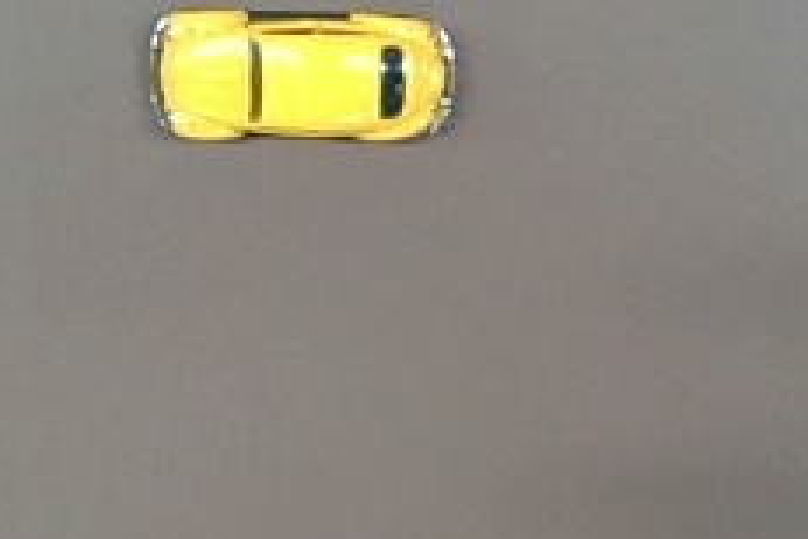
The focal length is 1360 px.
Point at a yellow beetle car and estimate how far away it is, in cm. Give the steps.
Location: (229, 68)
Edges: (152, 73), (452, 73)
Apparent span = 452 - 152 = 300 px
True span ~ 11.1 cm
Distance from the camera = focal length * true span / apparent span = 1360 * 11.1 / 300 = 50.3 cm
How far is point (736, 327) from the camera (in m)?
0.55
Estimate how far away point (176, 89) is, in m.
0.50
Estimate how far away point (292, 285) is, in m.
0.55
